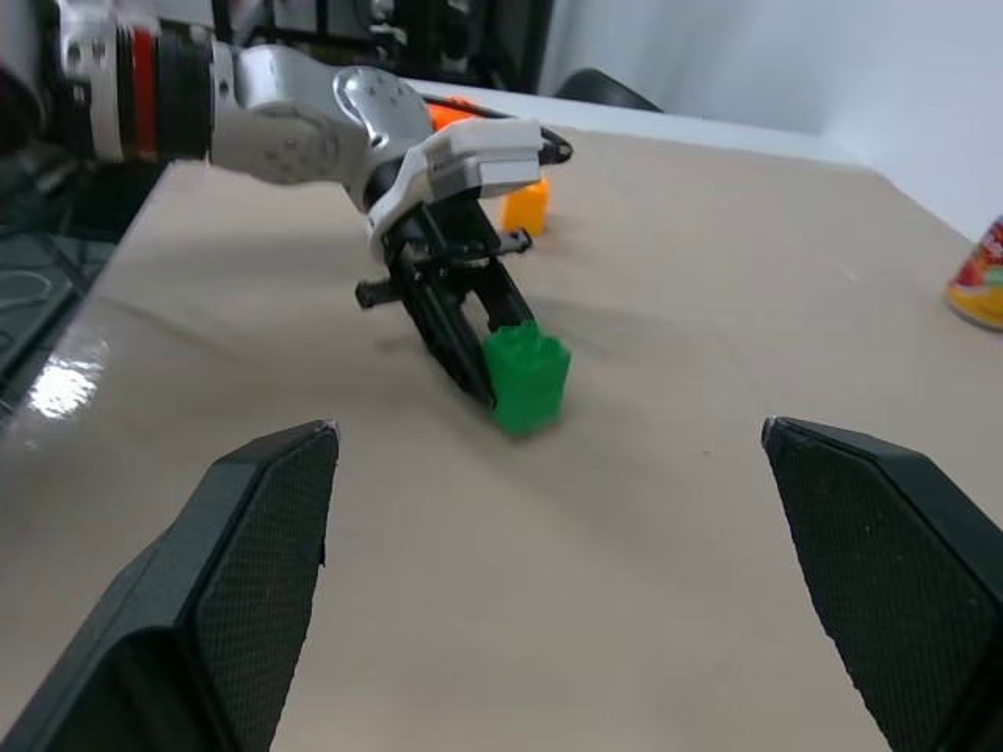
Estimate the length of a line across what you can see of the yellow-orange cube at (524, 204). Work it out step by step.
Actual size ≈ 3.2 cm
Edges: (504, 202), (546, 208)
Apparent size = √((546 − 504)² + (208 − 202)²) = 42 px
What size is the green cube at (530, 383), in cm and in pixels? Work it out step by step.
Actual size ≈ 5.2 cm
Edges: (523, 325), (537, 428)
Apparent size = √((537 − 523)² + (428 − 325)²) = 104 px
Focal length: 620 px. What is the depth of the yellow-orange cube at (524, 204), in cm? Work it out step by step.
Distance from the camera = focal length × actual size ÷ apparent size = 620 × 3.2 ÷ 42 = 47.2 cm
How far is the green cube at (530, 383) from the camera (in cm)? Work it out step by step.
Distance from the camera = focal length × actual size ÷ apparent size = 620 × 5.2 ÷ 104 = 31.0 cm
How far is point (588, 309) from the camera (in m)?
0.41
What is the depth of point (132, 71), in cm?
27.2
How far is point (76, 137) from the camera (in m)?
0.28
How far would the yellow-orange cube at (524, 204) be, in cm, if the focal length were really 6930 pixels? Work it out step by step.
Distance from the camera = focal length × actual size ÷ apparent size = 6930 × 3.2 ÷ 42 = 528.0 cm
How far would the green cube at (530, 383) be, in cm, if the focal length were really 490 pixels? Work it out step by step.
Distance from the camera = focal length × actual size ÷ apparent size = 490 × 5.2 ÷ 104 = 24.5 cm
